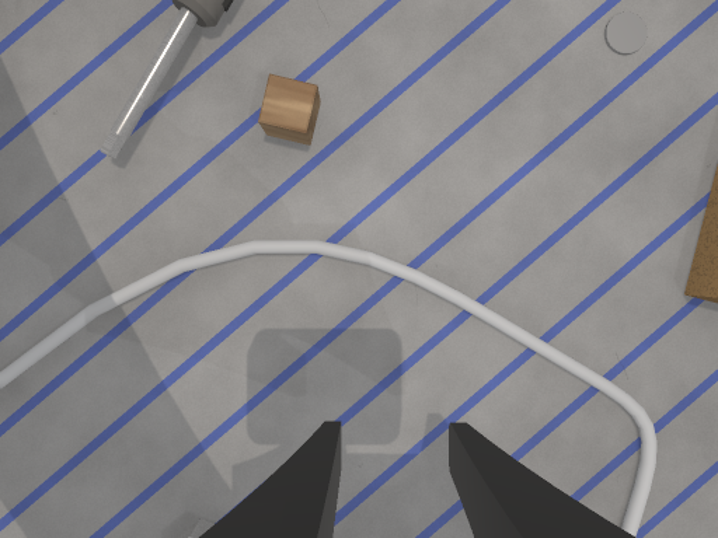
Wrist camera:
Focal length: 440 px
Question: how far away is the screwdriver at 160,65 from the camera in this shot
In cm, please. Tell me briefly.
Answer: 18.5 cm from the camera.

Question: how far away is the cube at 289,109 from the camera in this shot
In cm, please. Tell me briefly.
Answer: 18.0 cm from the camera.

Question: how far away is point 70,187 from the camera in this shot
In cm, please. Tell me briefly.
Answer: 20.0 cm from the camera.

Question: how far away is point 241,306 from the camera in this shot
In cm, please. Tell me briefly.
Answer: 20.1 cm from the camera.

Question: how far away is point 394,514 from the camera in this shot
In cm, please. Tell me briefly.
Answer: 20.3 cm from the camera.

